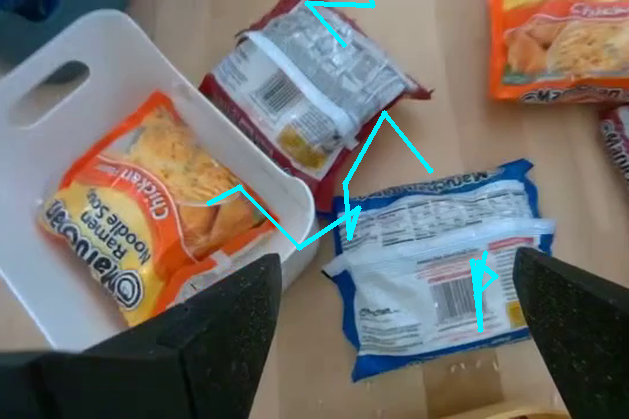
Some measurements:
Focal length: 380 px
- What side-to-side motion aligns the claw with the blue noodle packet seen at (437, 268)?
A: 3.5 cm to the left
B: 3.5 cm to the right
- B
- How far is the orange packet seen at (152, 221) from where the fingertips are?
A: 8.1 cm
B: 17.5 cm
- B
